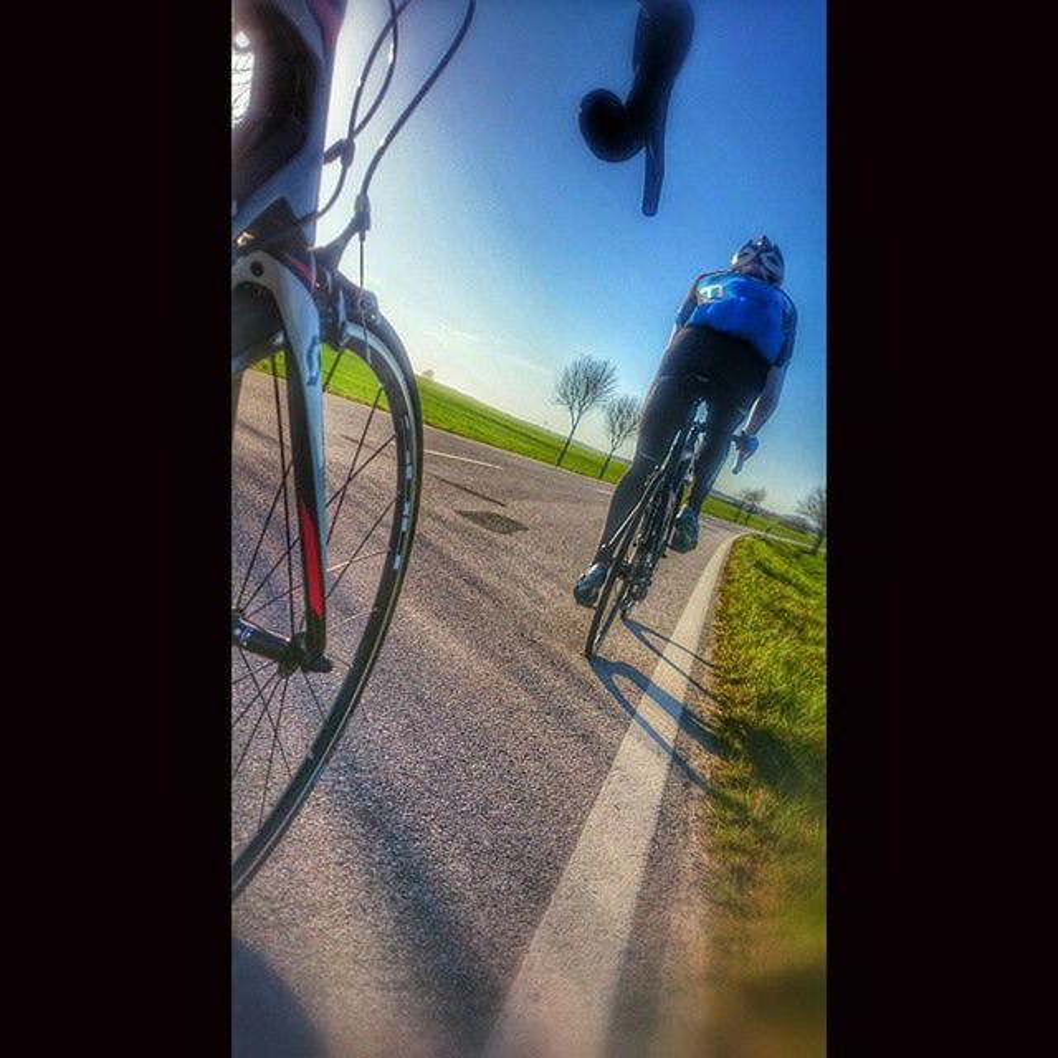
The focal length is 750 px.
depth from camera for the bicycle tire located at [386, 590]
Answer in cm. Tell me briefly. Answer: The depth of the bicycle tire located at [386, 590] is 73 cm.
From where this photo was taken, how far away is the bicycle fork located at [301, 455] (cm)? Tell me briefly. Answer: The bicycle fork located at [301, 455] lies at roughly 67 cm from the camera.
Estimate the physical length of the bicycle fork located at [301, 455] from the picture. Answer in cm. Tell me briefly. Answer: Tip to tip, the bicycle fork located at [301, 455] measures about 37 cm.
